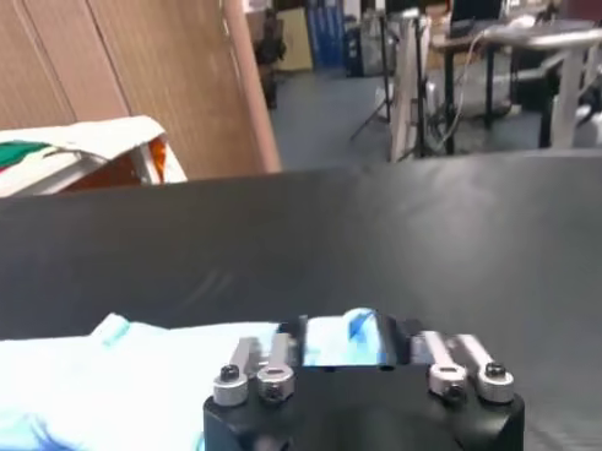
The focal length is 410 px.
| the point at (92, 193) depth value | 0.63 metres. |
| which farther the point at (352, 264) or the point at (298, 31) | The point at (298, 31). |
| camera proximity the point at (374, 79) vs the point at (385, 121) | The point at (385, 121). |
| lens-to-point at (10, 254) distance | 0.49 metres. |
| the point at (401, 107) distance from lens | 2.35 metres. |
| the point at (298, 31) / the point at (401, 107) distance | 4.39 metres. |
